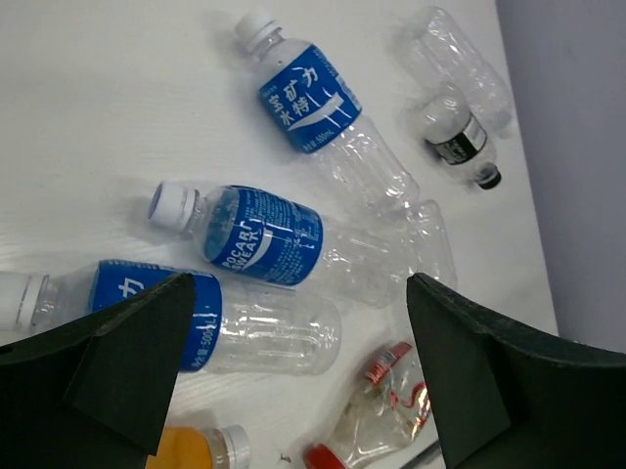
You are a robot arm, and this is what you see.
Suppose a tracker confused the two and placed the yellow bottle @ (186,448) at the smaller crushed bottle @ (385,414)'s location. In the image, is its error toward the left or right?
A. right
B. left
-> A.
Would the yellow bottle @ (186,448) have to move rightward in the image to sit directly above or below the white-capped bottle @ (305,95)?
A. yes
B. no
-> A.
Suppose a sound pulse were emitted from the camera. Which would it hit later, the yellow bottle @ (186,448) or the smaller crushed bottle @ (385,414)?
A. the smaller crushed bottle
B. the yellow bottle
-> A.
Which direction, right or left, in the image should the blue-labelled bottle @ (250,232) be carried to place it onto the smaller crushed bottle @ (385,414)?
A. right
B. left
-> A.
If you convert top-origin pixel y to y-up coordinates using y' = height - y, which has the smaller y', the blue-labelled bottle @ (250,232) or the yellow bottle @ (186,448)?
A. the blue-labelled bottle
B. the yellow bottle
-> B.
